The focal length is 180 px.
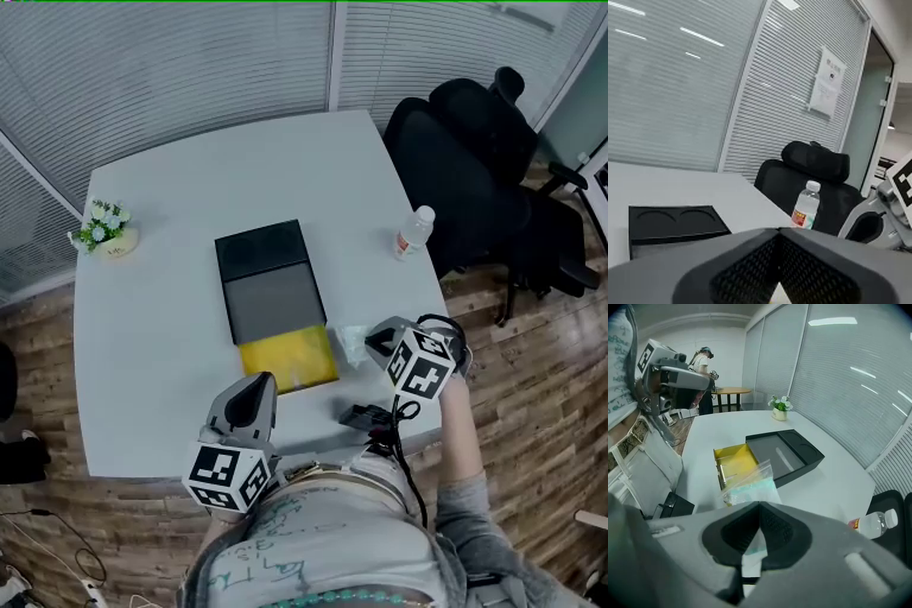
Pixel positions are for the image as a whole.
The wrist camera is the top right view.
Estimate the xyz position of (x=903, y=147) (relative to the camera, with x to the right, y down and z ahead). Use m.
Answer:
(3.851, -0.047, 4.071)

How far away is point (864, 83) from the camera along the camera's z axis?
7.142 ft

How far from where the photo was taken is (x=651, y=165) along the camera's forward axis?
840 mm

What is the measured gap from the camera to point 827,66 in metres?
1.238

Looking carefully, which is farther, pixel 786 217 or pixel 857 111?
pixel 857 111

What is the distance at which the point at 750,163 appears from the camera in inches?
44.82

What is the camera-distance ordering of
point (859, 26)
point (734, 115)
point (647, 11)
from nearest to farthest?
point (647, 11) < point (734, 115) < point (859, 26)

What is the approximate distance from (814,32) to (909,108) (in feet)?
14.523

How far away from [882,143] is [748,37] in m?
2.178

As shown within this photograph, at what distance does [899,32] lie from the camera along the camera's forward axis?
68.07 inches

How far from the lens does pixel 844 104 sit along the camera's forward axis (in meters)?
1.495

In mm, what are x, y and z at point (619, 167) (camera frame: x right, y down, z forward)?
(-590, 73, 685)

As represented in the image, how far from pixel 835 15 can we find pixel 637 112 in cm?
153.7

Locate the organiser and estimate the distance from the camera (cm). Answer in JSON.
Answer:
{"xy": [675, 225], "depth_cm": 36.2}

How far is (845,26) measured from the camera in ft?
4.102

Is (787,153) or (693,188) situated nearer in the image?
(693,188)

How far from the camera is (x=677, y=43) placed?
0.731 meters

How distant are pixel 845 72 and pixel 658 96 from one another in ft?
4.693
